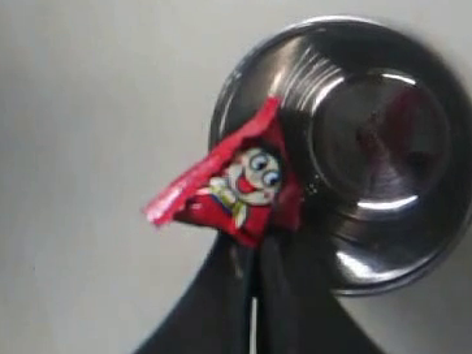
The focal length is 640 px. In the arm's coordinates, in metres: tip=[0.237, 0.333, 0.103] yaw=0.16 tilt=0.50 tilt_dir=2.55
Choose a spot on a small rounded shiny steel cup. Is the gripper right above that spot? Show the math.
Small rounded shiny steel cup: at (392, 155)
Where the gripper would land: (358, 199)
Error right in the picture: about 0.009 m
Error up in the picture: about 0.015 m
Picture right, in the arm's axes = (cos(yaw), sin(yaw)) = (cos(0.16), sin(0.16)) = (0.987, 0.159)
Picture up, in the arm's axes = (-sin(yaw), cos(yaw)) = (-0.159, 0.987)
Move = error right * picture right + error up * picture up = 0.009 * (0.987, 0.159) + 0.015 * (-0.159, 0.987) = (0.006, 0.016) m
Goal = tip + move = (0.237, 0.333) + (0.006, 0.016) = (0.243, 0.349) m
Distance to move = sqrt(0.006^2 + 0.016^2) = 0.017 m
Lined up (within 0.02 m)? 0.017 < 0.02, so yes
